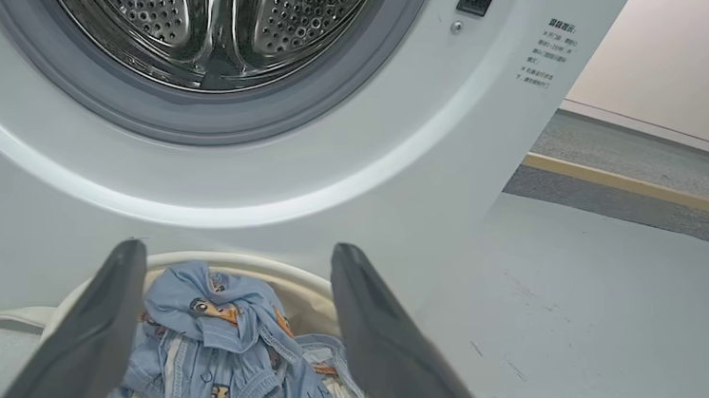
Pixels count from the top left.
Question: Point x=416, y=64 from the clothes near x=237, y=378, distance? In cm, please. Tell me briefly.
Answer: Just about 28.2cm.

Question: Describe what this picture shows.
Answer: A gripper with two dark grey fingers is above a basket of light blue patterned clothes, in front of a white washing machine with its drum open.

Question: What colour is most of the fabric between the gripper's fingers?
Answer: Light blue

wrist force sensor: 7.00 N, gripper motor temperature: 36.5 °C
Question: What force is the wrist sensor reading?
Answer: 7.00 N

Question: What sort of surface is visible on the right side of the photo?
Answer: It is a plain, pale grey floor with a few dark scuff marks.

